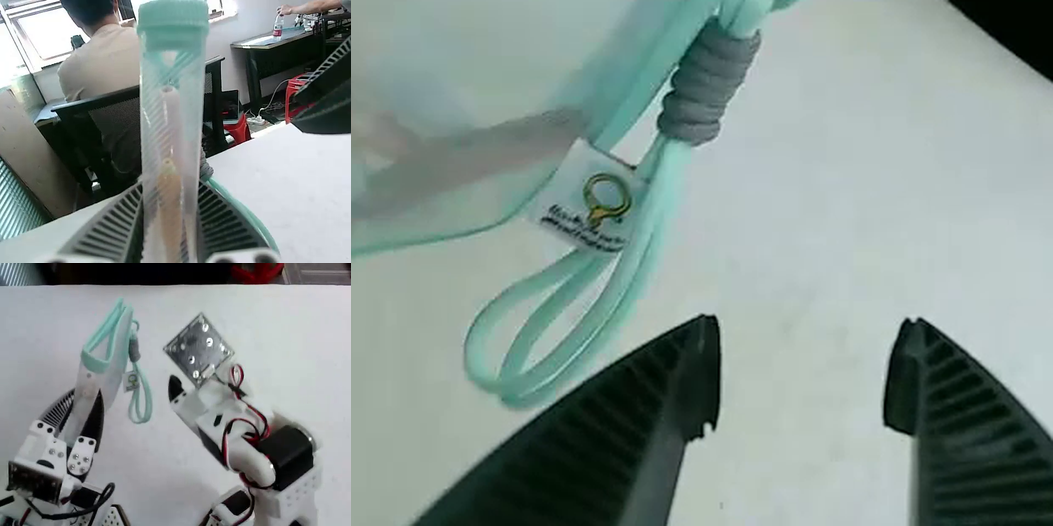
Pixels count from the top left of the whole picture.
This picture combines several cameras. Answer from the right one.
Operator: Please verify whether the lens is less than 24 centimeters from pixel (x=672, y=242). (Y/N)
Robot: N.
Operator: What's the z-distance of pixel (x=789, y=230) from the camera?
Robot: 41.9 centimeters, roughly.
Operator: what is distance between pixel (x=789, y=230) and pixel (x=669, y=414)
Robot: roughly 31.3 centimeters
